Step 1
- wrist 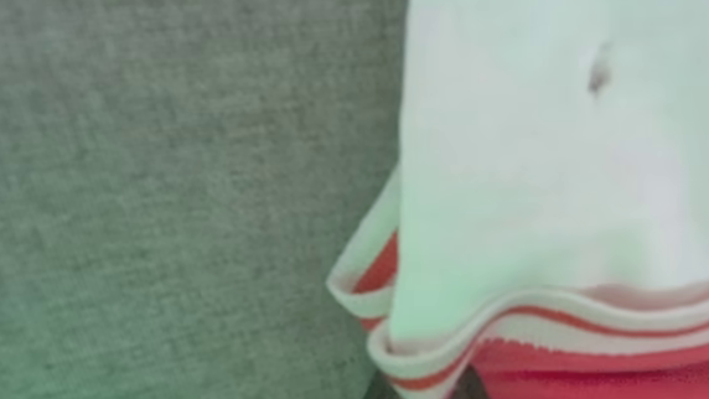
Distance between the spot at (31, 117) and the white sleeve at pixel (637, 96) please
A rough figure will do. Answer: 0.10 m
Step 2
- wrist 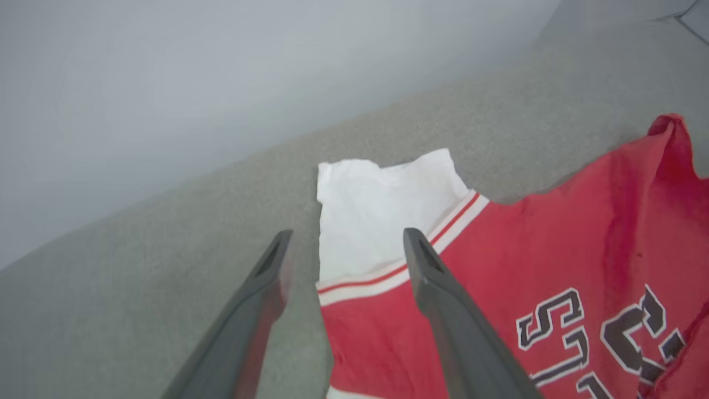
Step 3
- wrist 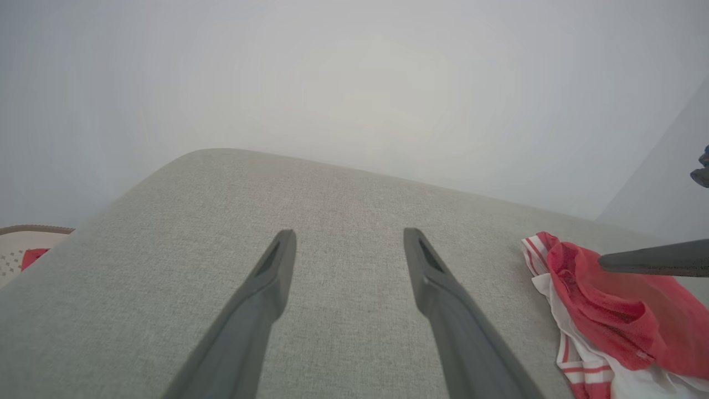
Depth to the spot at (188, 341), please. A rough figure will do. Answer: 0.19 m
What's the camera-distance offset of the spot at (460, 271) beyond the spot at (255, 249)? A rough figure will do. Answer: 0.04 m
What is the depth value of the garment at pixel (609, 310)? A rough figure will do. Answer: 0.24 m
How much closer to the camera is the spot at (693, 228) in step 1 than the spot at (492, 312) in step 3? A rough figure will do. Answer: 0.16 m
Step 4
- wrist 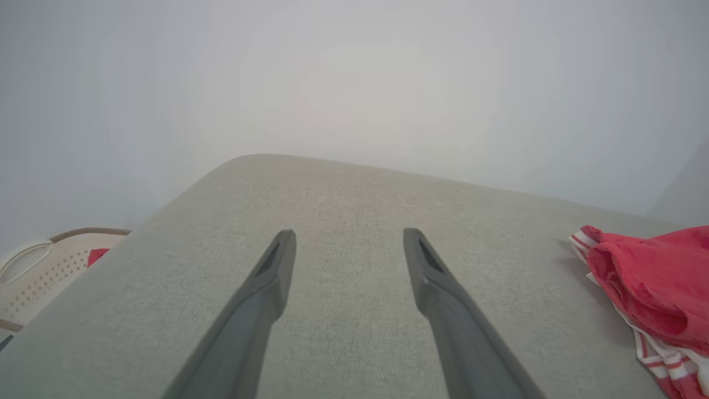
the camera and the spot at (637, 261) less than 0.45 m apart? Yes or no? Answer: yes
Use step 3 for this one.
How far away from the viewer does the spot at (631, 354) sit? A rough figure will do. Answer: 0.22 m
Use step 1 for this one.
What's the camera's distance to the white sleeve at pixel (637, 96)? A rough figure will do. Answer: 0.10 m
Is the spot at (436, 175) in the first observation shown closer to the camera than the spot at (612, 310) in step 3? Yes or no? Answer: yes
